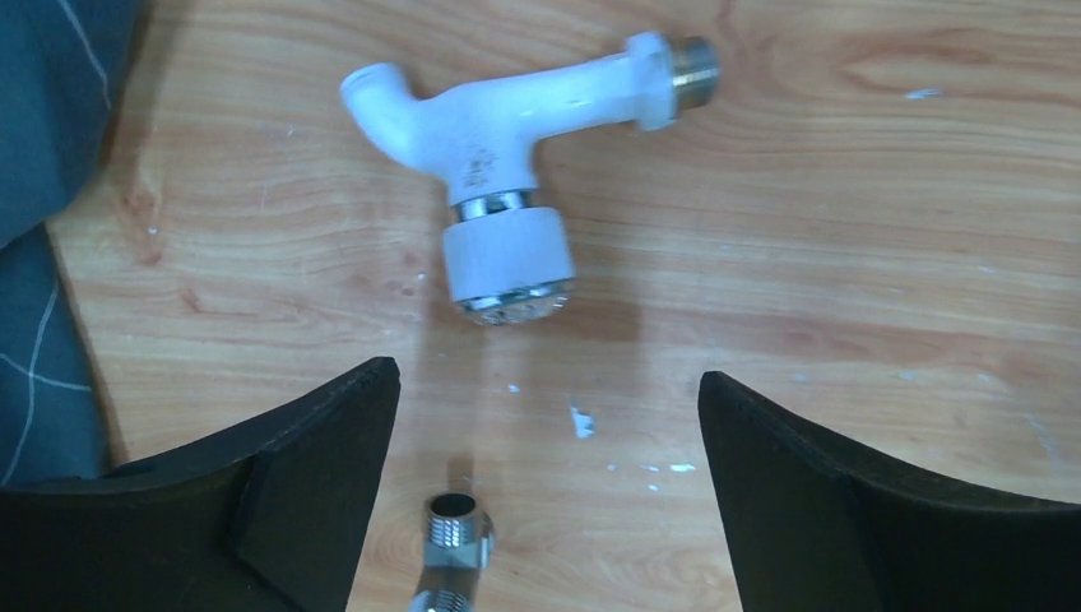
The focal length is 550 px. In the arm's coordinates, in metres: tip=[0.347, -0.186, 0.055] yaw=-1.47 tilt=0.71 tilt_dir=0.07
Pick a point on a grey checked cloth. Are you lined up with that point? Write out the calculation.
Grey checked cloth: at (65, 37)
Spot straight below the gripper: (546, 342)
Offset right in the image ≈ -0.127 m
Offset up in the image ≈ 0.089 m
Image right, in the arm's axes = (cos(yaw), sin(yaw)) = (cos(-1.47), sin(-1.47)) = (0.101, -0.995)
Image up, in the arm's axes = (-sin(yaw), cos(yaw)) = (0.995, 0.101)
Move = offset right · image right + offset up · image up = -0.127 · (0.101, -0.995) + 0.089 · (0.995, 0.101) = (0.076, 0.135) m
Target = tip + move = (0.347, -0.186) + (0.076, 0.135) = (0.423, -0.051) m
Distance to move = √(0.076² + 0.135²) = 0.155 m
Lined up (within 0.02 m)? 0.155 ≥ 0.02, so no
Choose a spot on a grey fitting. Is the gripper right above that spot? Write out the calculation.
Grey fitting: at (459, 532)
Spot straight below the gripper: (546, 342)
Offset right in the image ≈ -0.030 m
Offset up in the image ≈ -0.064 m
Image right, in the arm's axes = (cos(yaw), sin(yaw)) = (cos(-1.47), sin(-1.47)) = (0.101, -0.995)
Image up, in the arm's axes = (-sin(yaw), cos(yaw)) = (0.995, 0.101)
Move = offset right · image right + offset up · image up = -0.030 · (0.101, -0.995) + (-0.064) · (0.995, 0.101) = (-0.067, 0.023) m
Target = tip + move = (0.347, -0.186) + (-0.067, 0.023) = (0.280, -0.163) m
Distance to move = √((-0.067)² + 0.023²) = 0.071 m
Lined up (within 0.02 m)? 0.071 ≥ 0.02, so no
